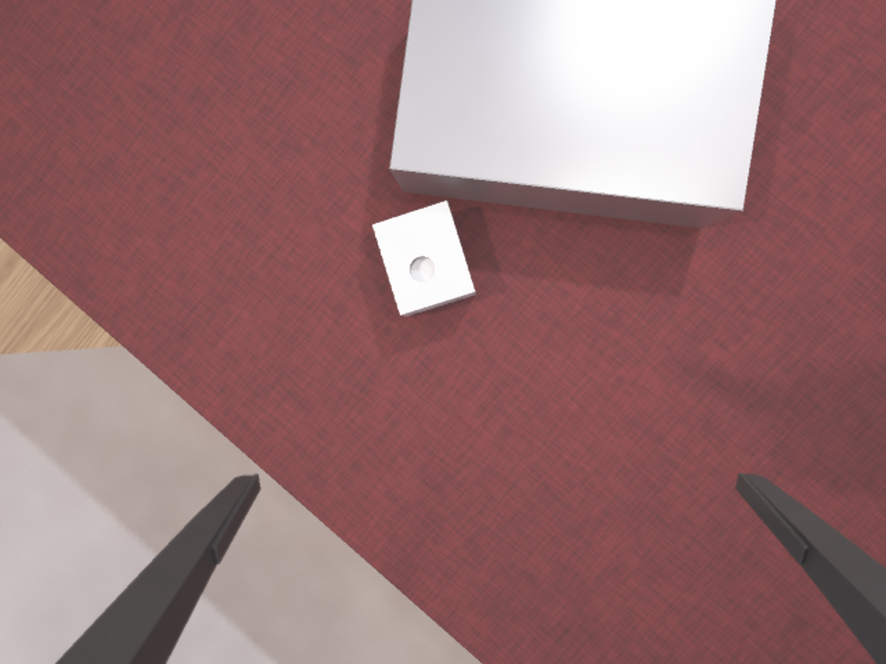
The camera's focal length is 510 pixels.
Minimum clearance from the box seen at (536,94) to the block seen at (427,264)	0.4 inches
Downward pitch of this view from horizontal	85°
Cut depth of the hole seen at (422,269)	0.4 inches
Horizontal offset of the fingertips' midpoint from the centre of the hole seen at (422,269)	3.2 inches
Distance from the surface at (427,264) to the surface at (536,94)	4.8 inches
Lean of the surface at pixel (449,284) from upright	90°
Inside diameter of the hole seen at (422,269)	0.7 inches
